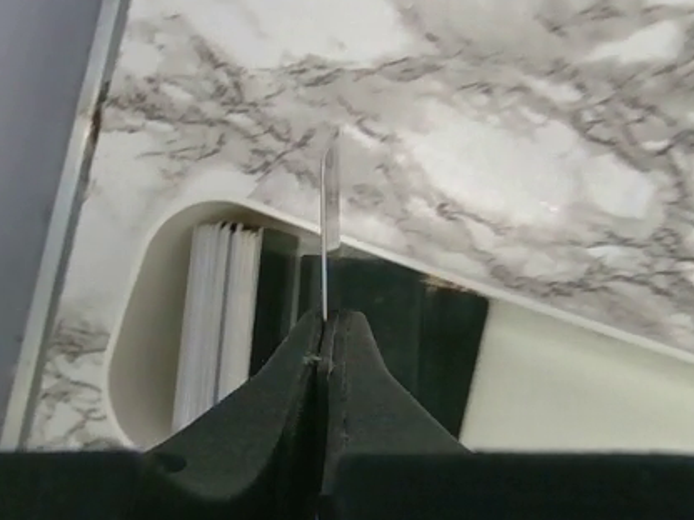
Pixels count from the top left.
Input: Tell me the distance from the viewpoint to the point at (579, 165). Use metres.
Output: Somewhere near 0.312 metres.
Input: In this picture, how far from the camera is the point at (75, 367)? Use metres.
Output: I'd say 0.359 metres.
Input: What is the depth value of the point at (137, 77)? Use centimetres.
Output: The depth is 35.6 centimetres.
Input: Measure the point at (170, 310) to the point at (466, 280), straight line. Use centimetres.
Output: Roughly 12.6 centimetres.
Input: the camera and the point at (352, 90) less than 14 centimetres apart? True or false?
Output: False
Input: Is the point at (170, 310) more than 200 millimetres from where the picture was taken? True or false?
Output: True
